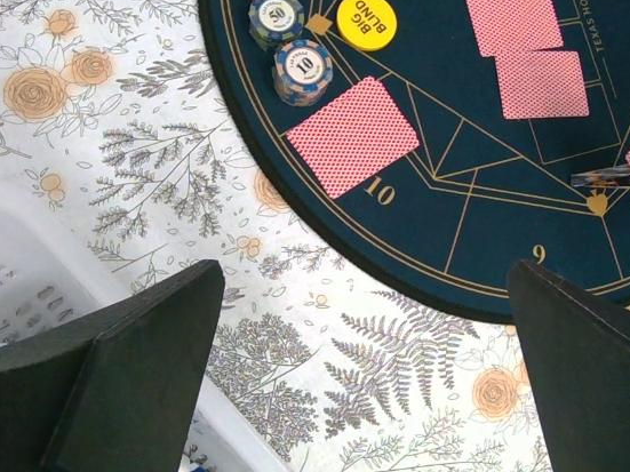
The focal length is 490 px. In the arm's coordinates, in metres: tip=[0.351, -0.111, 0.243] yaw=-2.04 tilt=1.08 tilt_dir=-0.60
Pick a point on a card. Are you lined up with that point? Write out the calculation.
Card: pixel (353, 137)
Going straight down, the gripper lands at: (296, 285)
Offset right in the image ≈ 0.041 m
Offset up in the image ≈ 0.116 m
Image right, in the arm's axes = (cos(yaw), sin(yaw)) = (cos(-2.04), sin(-2.04)) = (-0.452, -0.892)
Image up, in the arm's axes = (-sin(yaw), cos(yaw)) = (0.892, -0.452)
Move = offset right × image right + offset up × image up = 0.041 × (-0.452, -0.892) + 0.116 × (0.892, -0.452) = (0.085, -0.089) m
Target = tip + move = (0.351, -0.111) + (0.085, -0.089) = (0.436, -0.200) m
Length of the move = √(0.085² + (-0.089)²) = 0.123 m
Lined up (within 0.02 m)? 0.123 ≥ 0.02, so no
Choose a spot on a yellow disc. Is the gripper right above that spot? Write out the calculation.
Yellow disc: pixel (364, 14)
Going straight down, the gripper lands at: (296, 285)
Offset right in the image ≈ 0.047 m
Offset up in the image ≈ 0.221 m
Image right, in the arm's axes = (cos(yaw), sin(yaw)) = (cos(-2.04), sin(-2.04)) = (-0.452, -0.892)
Image up, in the arm's axes = (-sin(yaw), cos(yaw)) = (0.892, -0.452)
Move = offset right × image right + offset up × image up = 0.047 × (-0.452, -0.892) + 0.221 × (0.892, -0.452) = (0.176, -0.142) m
Target = tip + move = (0.351, -0.111) + (0.176, -0.142) = (0.527, -0.253) m
Length of the move = √(0.176² + (-0.142)²) = 0.226 m
Lined up (within 0.02 m)? 0.226 ≥ 0.02, so no
